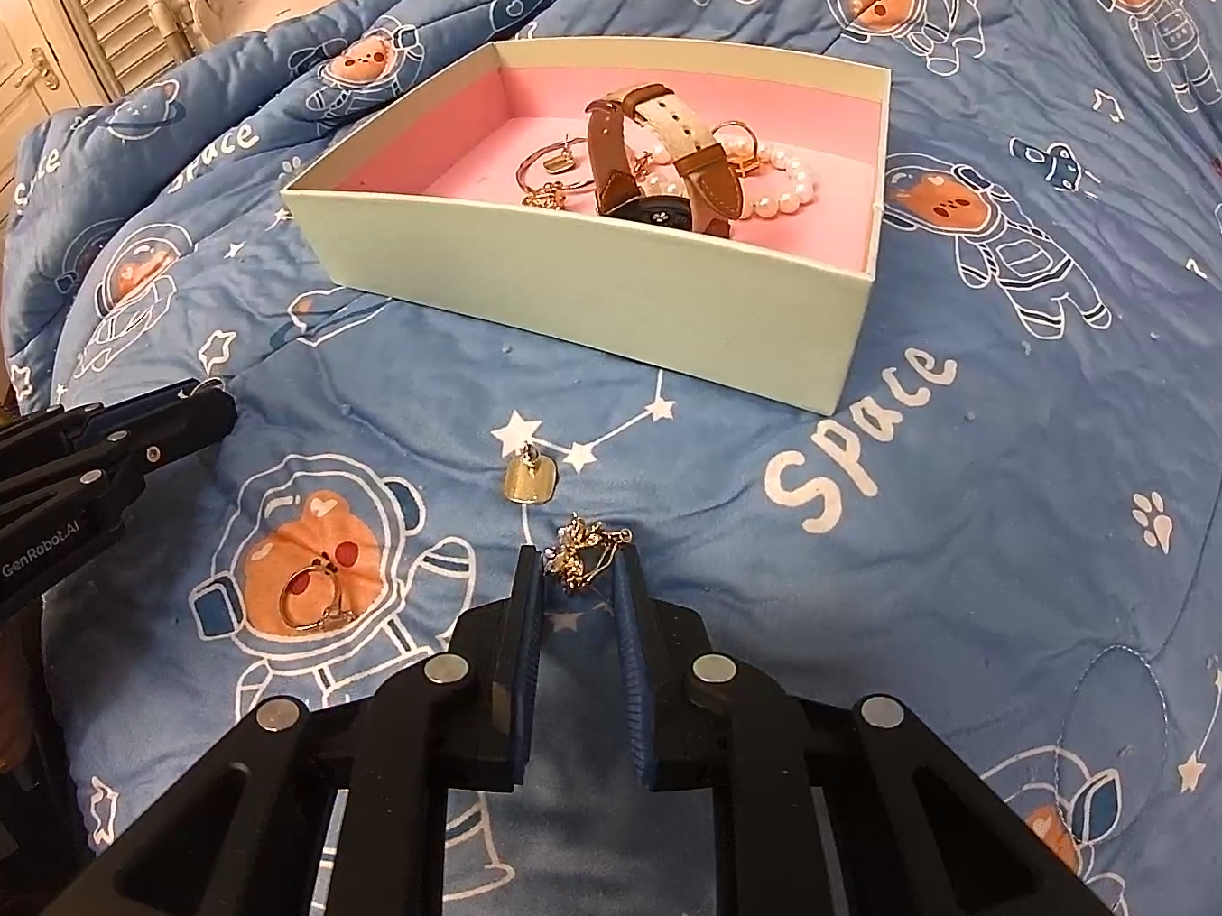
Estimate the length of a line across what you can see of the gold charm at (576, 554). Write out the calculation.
Real size ≈ 1.7 cm
Endpoints: (553, 578), (604, 527)
Size in pixels = sqrt((604 - 553)^2 + (578 - 527)^2) = 72 px
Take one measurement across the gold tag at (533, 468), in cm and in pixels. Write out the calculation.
Real size ≈ 1.6 cm
Endpoints: (523, 505), (539, 449)
Size in pixels = sqrt((539 - 523)^2 + (505 - 449)^2) = 58 px
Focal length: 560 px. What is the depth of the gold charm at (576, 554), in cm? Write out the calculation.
Distance from the camera = focal length * real size / size in pixels = 560 * 1.7 / 72 = 13.2 cm
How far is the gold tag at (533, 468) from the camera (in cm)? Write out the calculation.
Distance from the camera = focal length * real size / size in pixels = 560 * 1.6 / 58 = 15.4 cm
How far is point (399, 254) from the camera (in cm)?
17.4
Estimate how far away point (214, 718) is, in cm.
10.8
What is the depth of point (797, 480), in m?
0.129
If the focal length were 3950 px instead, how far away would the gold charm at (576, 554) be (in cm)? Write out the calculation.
Distance from the camera = focal length * real size / size in pixels = 3950 * 1.7 / 72 = 93.3 cm
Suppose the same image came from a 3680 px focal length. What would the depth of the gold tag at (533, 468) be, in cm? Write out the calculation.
Distance from the camera = focal length * real size / size in pixels = 3680 * 1.6 / 58 = 101.5 cm
